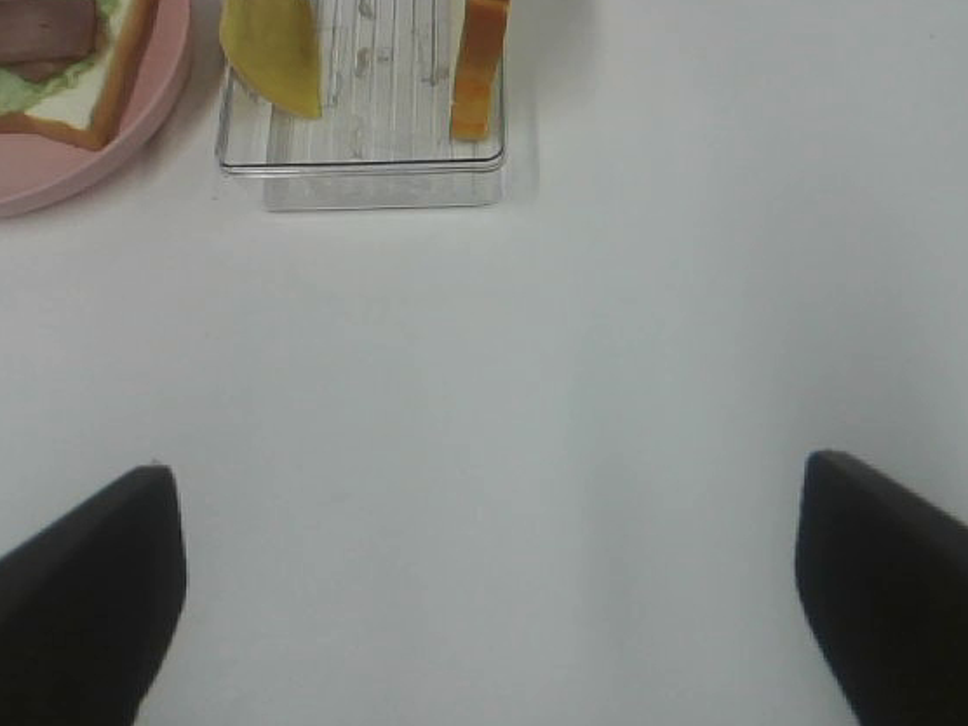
Question: Quick one: depth of the sandwich located at 37,30?
A. 0.451 m
B. 0.108 m
C. 0.053 m
D. 0.221 m
Answer: A

Question: Left or right: which way must the jaws travel to line up with the bread slice located at 79,115?
A. left
B. right
Answer: A

Question: Give the along-axis distance from the fingertip plane to the bread slice located at 79,115.
A. 0.034 m
B. 0.160 m
C. 0.074 m
D. 0.346 m
Answer: D

Question: which way to nudge the arm for the sandwich located at 37,30, left or right
A. left
B. right
Answer: A

Question: For the gripper to line up with the sandwich located at 37,30, what vertical move in the tool frame is needed?
A. 0.038 m up
B. 0.038 m down
Answer: A

